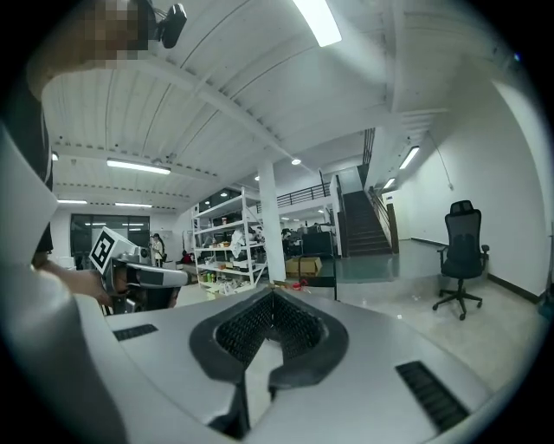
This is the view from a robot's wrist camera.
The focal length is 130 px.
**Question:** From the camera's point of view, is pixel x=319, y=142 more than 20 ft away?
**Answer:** no

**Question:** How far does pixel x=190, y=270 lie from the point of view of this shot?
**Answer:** 14.0 ft

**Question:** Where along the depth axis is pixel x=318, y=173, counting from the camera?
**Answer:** 26.7 ft

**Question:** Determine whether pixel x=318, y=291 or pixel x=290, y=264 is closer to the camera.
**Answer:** pixel x=318, y=291

